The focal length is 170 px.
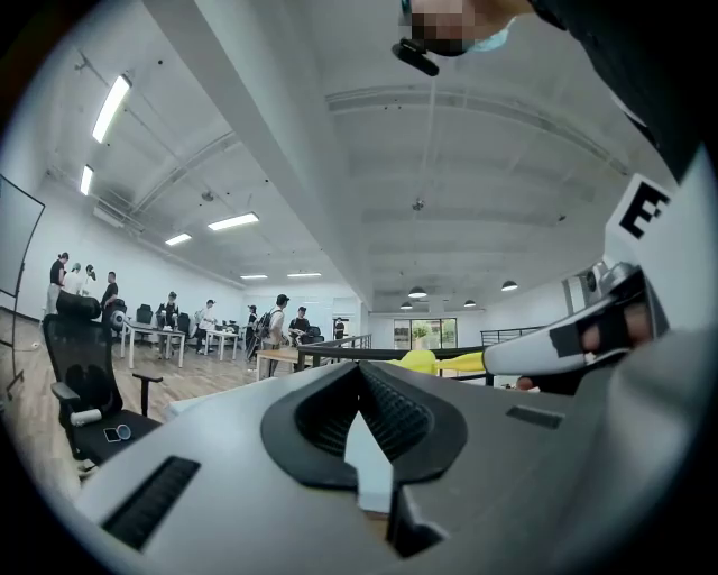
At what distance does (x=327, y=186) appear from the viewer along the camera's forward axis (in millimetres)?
1613

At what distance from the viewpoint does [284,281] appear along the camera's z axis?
5.886 meters

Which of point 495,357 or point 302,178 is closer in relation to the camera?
point 495,357

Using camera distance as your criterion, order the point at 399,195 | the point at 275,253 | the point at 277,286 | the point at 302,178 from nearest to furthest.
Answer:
the point at 302,178 → the point at 399,195 → the point at 275,253 → the point at 277,286

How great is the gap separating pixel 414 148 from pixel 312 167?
174.6 cm

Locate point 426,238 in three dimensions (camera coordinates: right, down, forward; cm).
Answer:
(189.1, -113.7, 424.9)

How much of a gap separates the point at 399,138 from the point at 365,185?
1.045m

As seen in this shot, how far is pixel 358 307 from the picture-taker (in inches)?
226.69

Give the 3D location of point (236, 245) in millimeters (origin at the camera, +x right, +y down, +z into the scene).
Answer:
(-3671, -1088, 4462)

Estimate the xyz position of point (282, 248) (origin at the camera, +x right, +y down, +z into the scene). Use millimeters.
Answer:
(-2277, -991, 4885)

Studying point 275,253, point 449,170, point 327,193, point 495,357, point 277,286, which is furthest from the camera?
point 277,286

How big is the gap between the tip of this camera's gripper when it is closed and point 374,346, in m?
6.660

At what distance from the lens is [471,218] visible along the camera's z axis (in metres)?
3.328

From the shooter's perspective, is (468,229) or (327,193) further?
(468,229)

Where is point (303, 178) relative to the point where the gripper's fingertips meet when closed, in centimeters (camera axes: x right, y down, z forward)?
(-40.2, -82.3, 100.5)

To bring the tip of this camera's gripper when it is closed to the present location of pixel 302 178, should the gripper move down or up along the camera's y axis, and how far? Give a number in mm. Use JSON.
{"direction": "up", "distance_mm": 818}

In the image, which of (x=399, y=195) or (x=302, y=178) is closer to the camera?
(x=302, y=178)

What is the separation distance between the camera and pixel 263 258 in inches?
213.71

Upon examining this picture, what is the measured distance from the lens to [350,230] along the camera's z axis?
2.733 m

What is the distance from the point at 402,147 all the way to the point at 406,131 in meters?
0.259

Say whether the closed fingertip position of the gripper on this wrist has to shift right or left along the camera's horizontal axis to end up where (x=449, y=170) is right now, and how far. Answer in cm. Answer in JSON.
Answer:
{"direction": "right", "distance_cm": 154.3}

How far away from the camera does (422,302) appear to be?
6531mm

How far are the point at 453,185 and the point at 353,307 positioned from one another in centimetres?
455.7

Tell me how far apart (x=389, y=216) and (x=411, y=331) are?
15.079 ft

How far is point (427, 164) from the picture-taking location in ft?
7.442

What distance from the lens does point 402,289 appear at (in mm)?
6895

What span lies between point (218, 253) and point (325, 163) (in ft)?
17.596
